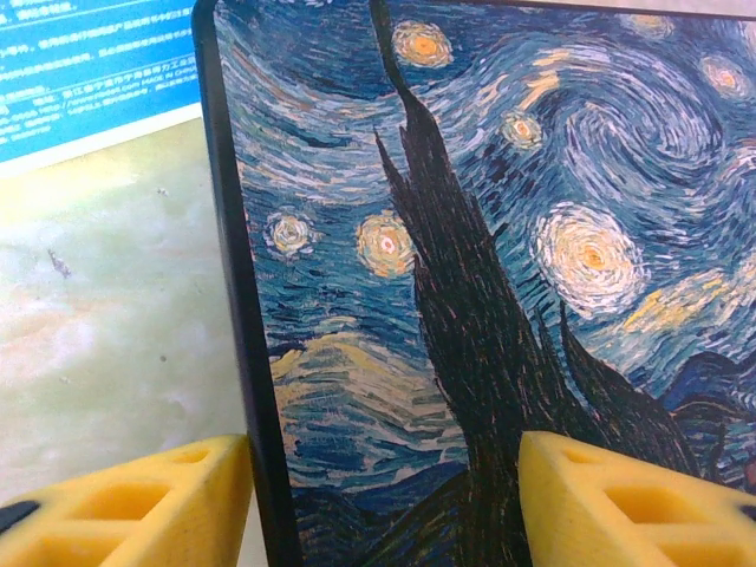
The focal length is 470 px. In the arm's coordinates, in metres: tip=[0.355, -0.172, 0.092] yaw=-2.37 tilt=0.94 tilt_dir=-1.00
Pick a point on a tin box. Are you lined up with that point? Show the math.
Tin box: at (532, 236)
Spot straight below the gripper: (383, 428)
Offset right in the picture ≈ 0.033 m
Offset up in the picture ≈ 0.044 m
Picture right, in the arm's axes = (cos(yaw), sin(yaw)) = (cos(-2.37), sin(-2.37)) = (-0.717, -0.697)
Picture up, in the arm's axes = (-sin(yaw), cos(yaw)) = (0.697, -0.717)
Move = offset right · picture right + offset up · picture up = 0.033 · (-0.717, -0.697) + 0.044 · (0.697, -0.717) = (0.007, -0.055) m
Goal = tip + move = (0.355, -0.172) + (0.007, -0.055) = (0.362, -0.227) m
Length of the move = √(0.007² + (-0.055)²) = 0.055 m
Lined up (within 0.02 m)? 0.055 ≥ 0.02, so no
